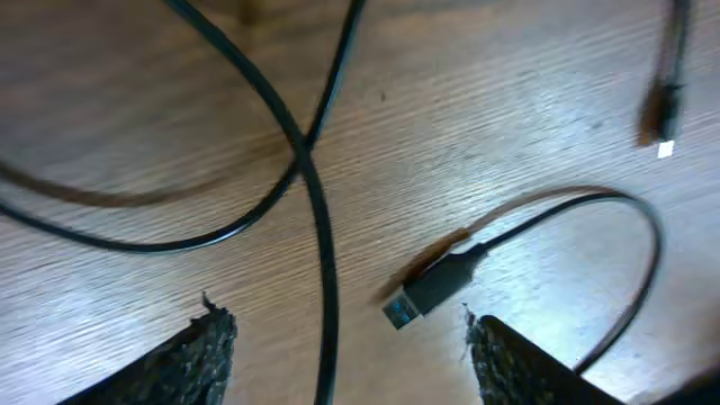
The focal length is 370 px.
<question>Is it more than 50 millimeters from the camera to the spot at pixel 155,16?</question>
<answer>Yes</answer>
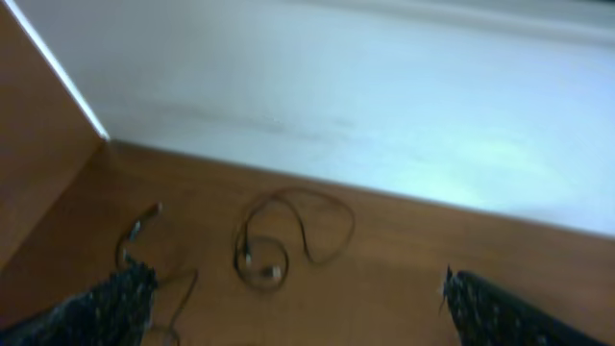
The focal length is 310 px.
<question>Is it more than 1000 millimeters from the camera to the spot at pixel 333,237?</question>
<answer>No</answer>
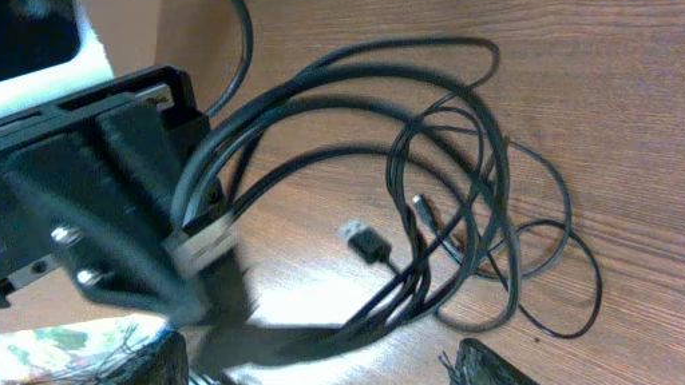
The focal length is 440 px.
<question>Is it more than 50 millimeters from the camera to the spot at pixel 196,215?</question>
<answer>Yes</answer>
